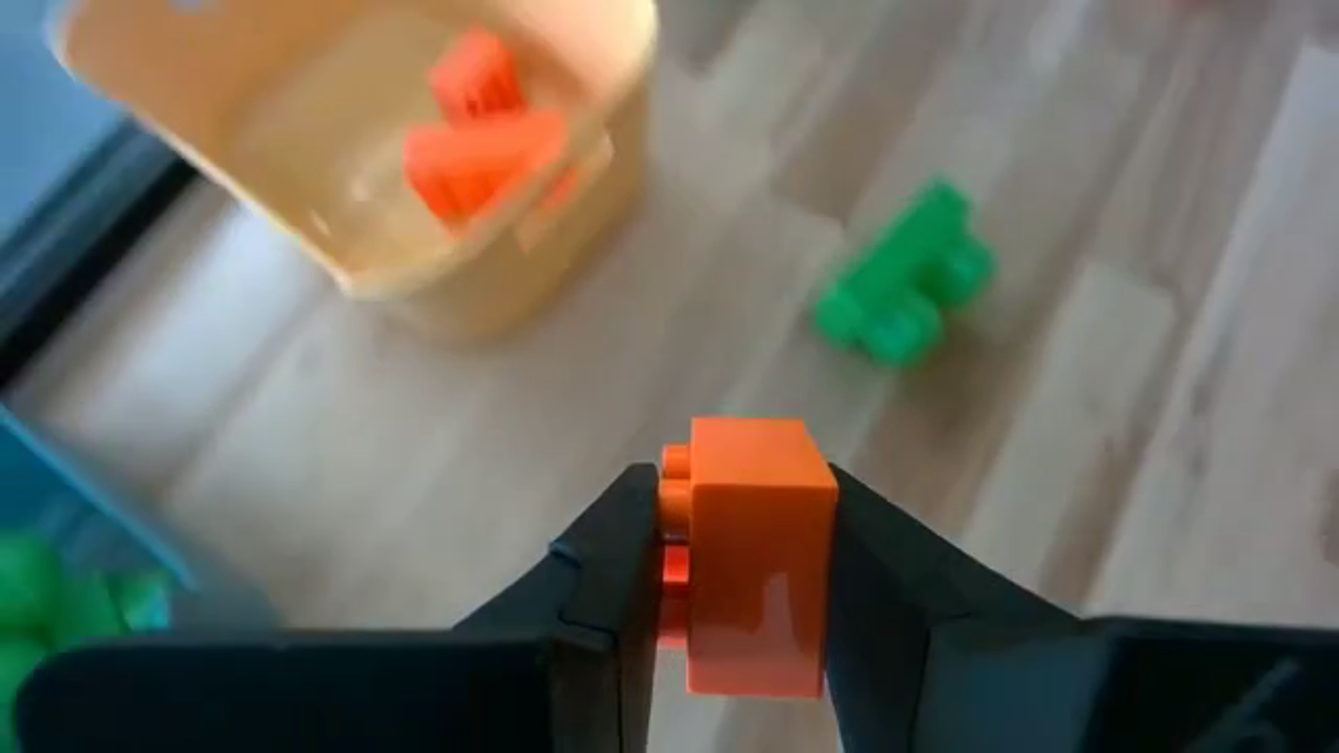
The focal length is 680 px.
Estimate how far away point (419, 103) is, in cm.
31.6
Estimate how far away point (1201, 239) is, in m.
0.263
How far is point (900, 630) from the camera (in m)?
0.068
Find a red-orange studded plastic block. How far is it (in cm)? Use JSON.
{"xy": [747, 549], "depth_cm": 8.7}
